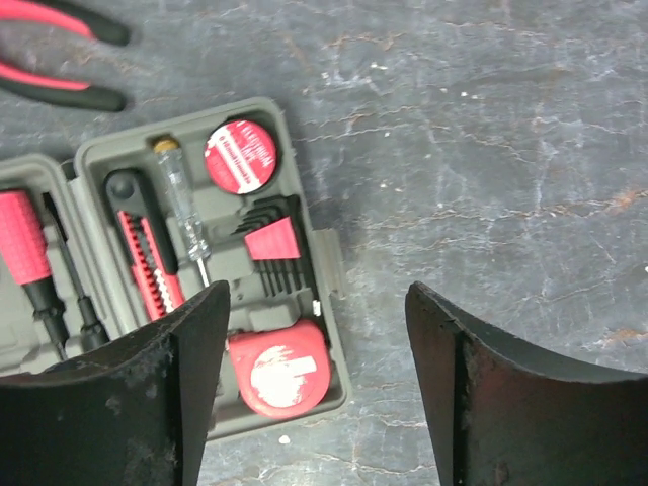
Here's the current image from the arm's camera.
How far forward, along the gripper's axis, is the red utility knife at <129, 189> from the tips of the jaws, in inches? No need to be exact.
Approx. 4 inches.

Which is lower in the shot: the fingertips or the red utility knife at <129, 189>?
The fingertips.

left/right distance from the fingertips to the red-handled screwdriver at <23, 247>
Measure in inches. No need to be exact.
Left: 7 inches.

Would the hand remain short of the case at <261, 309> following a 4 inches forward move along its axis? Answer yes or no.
No.

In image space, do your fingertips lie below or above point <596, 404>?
Above.

